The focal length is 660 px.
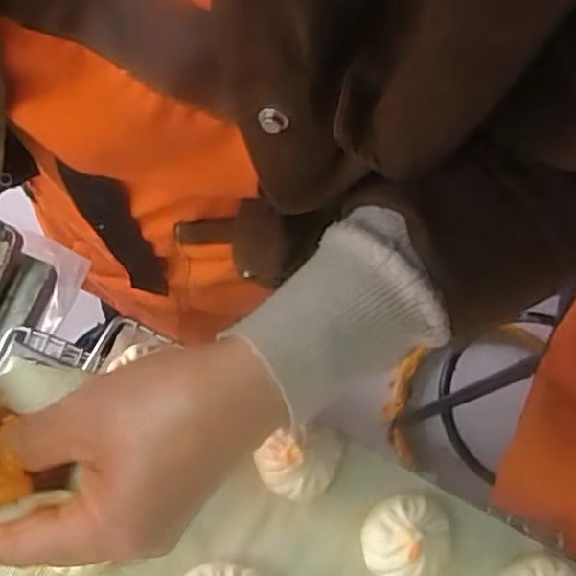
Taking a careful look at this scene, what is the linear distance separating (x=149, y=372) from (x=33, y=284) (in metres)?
0.34

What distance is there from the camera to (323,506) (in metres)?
0.45

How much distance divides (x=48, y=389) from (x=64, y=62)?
13.1 cm

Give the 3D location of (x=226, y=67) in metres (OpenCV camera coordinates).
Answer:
(-0.020, -0.068, 0.213)

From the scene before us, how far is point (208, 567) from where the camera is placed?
15.03 inches

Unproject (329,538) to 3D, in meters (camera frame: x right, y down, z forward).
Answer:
(0.026, 0.166, 0.433)

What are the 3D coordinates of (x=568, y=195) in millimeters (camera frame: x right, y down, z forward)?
(99, -32, 259)

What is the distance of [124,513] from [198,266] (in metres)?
0.30

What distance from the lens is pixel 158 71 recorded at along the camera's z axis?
0.802 feet

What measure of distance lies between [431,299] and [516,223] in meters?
0.04

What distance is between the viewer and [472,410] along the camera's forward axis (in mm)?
1073

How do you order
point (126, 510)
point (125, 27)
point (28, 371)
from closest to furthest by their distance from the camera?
point (126, 510)
point (125, 27)
point (28, 371)

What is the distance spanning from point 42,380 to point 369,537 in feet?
0.79

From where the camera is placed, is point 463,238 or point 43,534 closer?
point 43,534

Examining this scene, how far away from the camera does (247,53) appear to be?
204mm

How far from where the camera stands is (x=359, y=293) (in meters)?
0.24

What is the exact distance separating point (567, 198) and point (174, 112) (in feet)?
0.49

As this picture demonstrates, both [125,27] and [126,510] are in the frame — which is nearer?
[126,510]

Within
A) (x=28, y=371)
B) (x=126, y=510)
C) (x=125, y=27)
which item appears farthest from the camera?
(x=28, y=371)

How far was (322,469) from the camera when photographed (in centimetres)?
40.8

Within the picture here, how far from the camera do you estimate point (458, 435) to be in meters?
1.08

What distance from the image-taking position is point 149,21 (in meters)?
0.23
